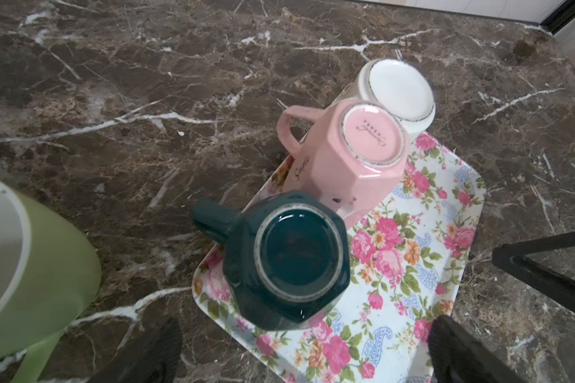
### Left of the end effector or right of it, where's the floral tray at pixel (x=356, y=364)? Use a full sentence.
To bring the tool in line with the floral tray at pixel (x=356, y=364), nudge it right.

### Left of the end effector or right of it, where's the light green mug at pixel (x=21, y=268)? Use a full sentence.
To bring the tool in line with the light green mug at pixel (x=21, y=268), nudge it left.

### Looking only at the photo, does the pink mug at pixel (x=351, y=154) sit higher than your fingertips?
Yes.

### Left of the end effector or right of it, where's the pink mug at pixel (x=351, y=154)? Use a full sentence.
To bring the tool in line with the pink mug at pixel (x=351, y=154), nudge it right.

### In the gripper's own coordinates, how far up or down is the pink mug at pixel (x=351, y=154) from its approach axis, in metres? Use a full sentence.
The up/down offset of the pink mug at pixel (x=351, y=154) from the tool axis, in the gripper's own frame, is 0.032 metres up.

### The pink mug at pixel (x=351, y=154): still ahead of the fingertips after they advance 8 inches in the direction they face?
No.

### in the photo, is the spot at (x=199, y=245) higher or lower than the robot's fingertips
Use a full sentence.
In the photo, the spot at (x=199, y=245) appears higher than the robot's fingertips.

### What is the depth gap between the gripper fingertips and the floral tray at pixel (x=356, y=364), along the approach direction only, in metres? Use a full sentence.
Ignoring sideways offset, the floral tray at pixel (x=356, y=364) is ahead of the fingertips along the gripper's axis by 0.072 metres.

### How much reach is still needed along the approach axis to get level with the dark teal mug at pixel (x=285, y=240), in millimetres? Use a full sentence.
Projected onto the approach axis, the distance from the fingertips to the dark teal mug at pixel (x=285, y=240) comes to 44 millimetres.

